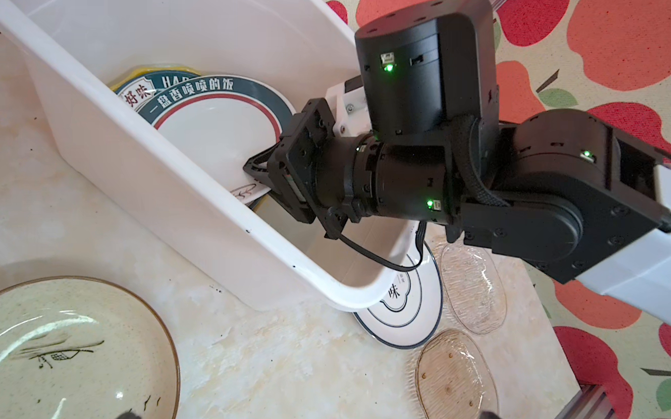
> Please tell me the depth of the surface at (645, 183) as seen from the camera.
7.4in
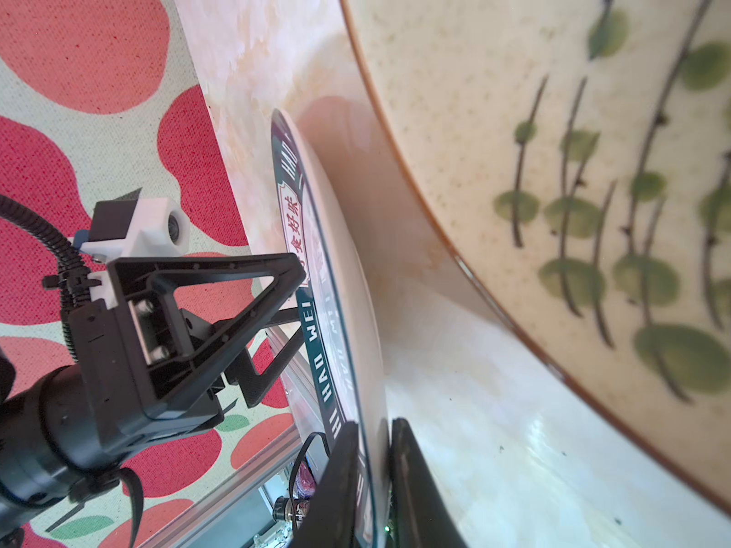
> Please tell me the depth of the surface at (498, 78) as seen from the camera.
2.3in
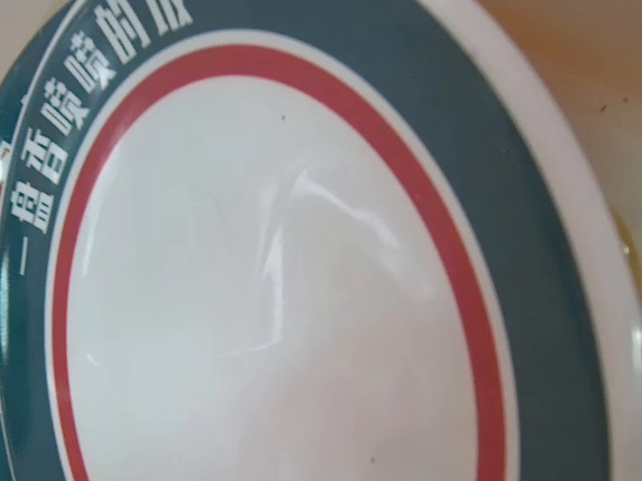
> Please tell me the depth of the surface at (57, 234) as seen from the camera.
6.2in
